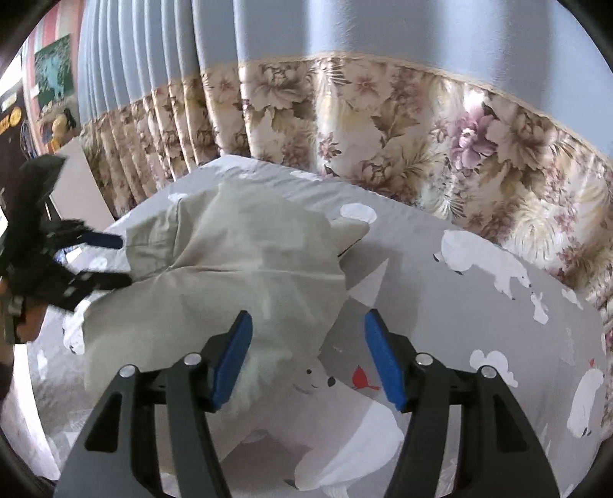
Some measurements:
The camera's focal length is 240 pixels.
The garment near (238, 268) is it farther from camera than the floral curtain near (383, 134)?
nope
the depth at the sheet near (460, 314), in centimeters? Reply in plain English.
The sheet near (460, 314) sits about 23.2 centimeters away.
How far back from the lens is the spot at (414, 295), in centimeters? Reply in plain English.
Roughly 25.8 centimeters.
